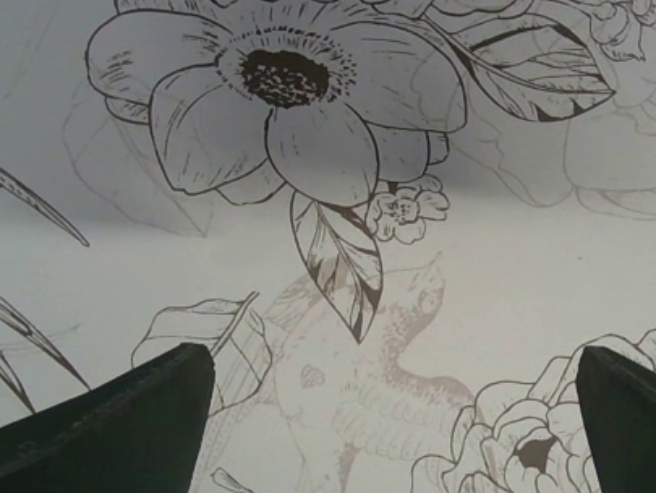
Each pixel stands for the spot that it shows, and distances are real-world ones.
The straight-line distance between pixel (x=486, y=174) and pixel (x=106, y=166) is 10.8 cm.
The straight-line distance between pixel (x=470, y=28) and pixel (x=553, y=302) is 8.9 cm.
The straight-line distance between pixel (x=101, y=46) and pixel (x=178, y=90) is 2.1 cm.
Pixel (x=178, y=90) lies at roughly 17.7 cm from the camera.
